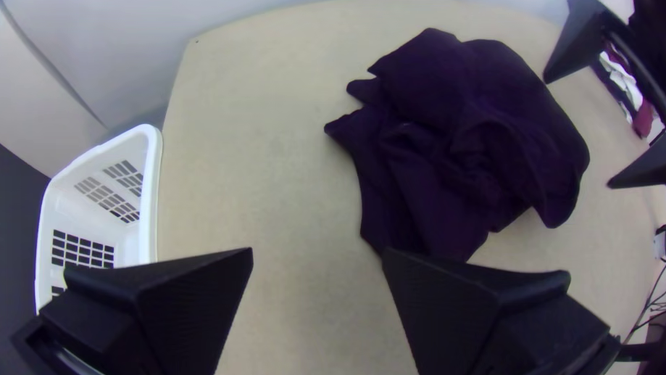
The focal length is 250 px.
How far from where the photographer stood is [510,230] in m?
0.21

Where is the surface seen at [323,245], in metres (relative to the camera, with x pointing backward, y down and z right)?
(-0.217, 0.051, -0.008)

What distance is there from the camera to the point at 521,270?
19.1cm

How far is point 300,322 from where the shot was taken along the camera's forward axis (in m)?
0.19

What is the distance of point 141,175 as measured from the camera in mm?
346

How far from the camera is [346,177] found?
9.50 inches

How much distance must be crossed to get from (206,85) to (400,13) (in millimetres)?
352

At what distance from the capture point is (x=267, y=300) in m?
0.20

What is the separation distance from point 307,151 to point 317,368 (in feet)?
0.69

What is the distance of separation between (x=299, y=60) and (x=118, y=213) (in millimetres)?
522

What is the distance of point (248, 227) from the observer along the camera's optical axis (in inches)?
8.96

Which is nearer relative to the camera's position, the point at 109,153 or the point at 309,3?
the point at 109,153

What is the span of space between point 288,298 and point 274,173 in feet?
0.40

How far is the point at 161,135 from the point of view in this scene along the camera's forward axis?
0.28m

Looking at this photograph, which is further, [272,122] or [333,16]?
[333,16]

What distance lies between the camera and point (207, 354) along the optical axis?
6.3 cm

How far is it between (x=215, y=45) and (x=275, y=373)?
48.5cm

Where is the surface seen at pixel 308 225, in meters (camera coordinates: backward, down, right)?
(-0.225, 0.034, -0.022)

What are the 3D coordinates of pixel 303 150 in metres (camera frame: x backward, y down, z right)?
(-0.256, -0.038, -0.031)

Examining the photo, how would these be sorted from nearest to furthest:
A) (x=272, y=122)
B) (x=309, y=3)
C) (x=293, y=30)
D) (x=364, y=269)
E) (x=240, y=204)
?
1. (x=364, y=269)
2. (x=240, y=204)
3. (x=272, y=122)
4. (x=293, y=30)
5. (x=309, y=3)

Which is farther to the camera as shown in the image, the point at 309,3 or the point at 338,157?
the point at 309,3

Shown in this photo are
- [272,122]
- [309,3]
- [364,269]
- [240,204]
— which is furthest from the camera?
[309,3]

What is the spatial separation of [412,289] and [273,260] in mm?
160
